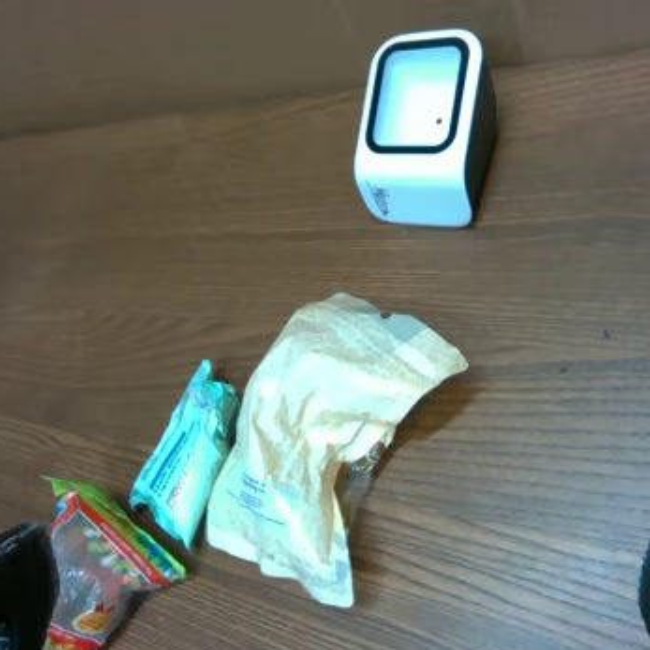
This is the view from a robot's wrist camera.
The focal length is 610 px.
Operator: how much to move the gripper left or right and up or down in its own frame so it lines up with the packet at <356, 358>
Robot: 0.6 cm to the right; 10.9 cm down.
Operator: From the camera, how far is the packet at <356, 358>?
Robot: 39.9 cm.
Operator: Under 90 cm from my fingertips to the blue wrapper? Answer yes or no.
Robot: Yes.
